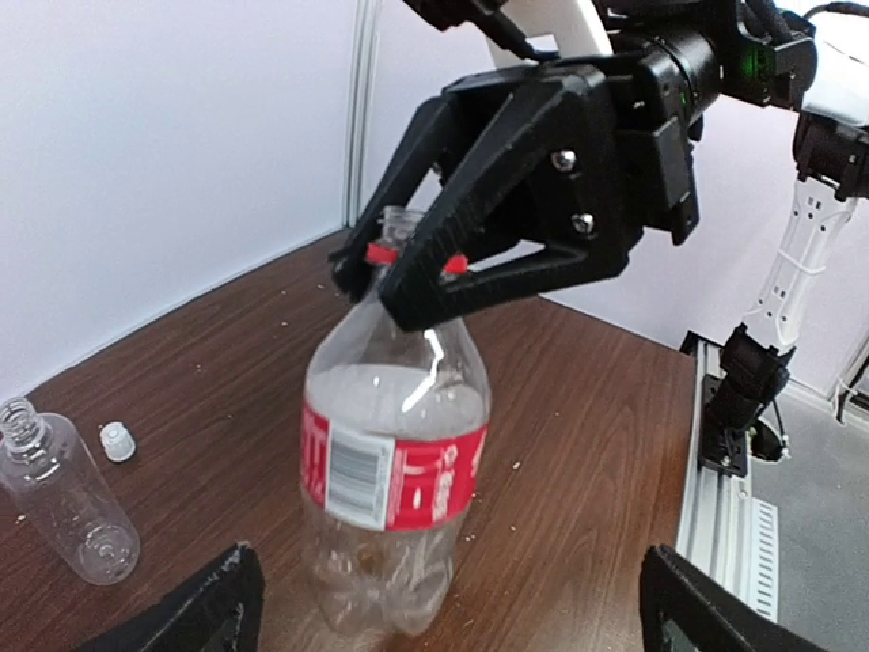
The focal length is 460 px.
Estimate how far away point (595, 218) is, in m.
0.125
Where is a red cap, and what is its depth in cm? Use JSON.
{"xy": [459, 268], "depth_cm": 12.2}
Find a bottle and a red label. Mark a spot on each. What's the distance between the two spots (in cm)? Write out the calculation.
Bottle: pixel (397, 400), depth ≈ 12.2 cm
Red label: pixel (372, 481), depth ≈ 12.1 cm
Offset in the image plane ≈ 2.4 cm
Depth offset = 12.2 − 12.1 = 0.1 cm
Distance = √(offset in the image plane² + depth offset²) = √(2.4² + 0.1²) = 2.4 cm
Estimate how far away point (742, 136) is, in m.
0.532
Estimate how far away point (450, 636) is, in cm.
29.5
